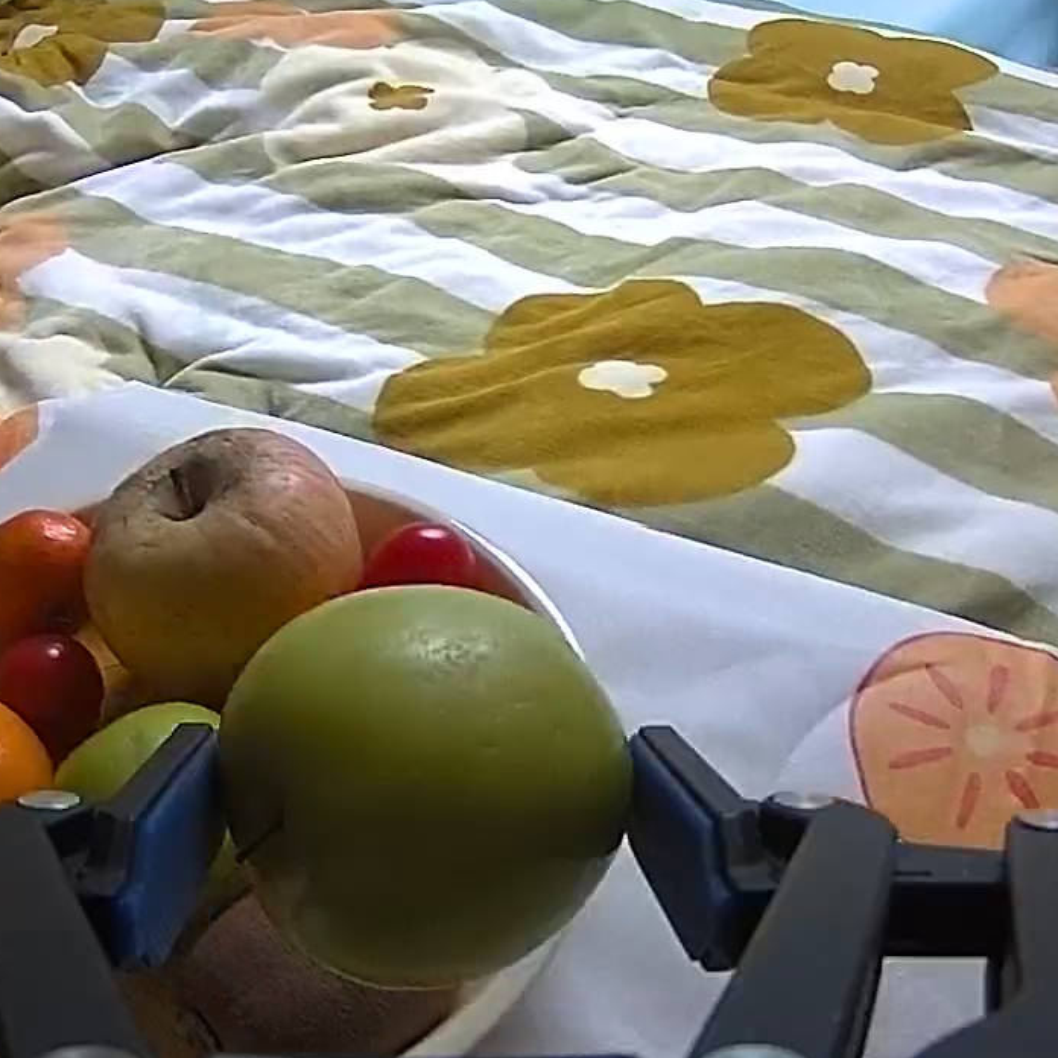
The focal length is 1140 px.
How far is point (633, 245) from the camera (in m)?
0.836
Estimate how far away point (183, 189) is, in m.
0.972
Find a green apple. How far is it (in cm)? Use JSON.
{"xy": [423, 768], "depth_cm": 12.0}
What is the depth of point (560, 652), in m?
0.133
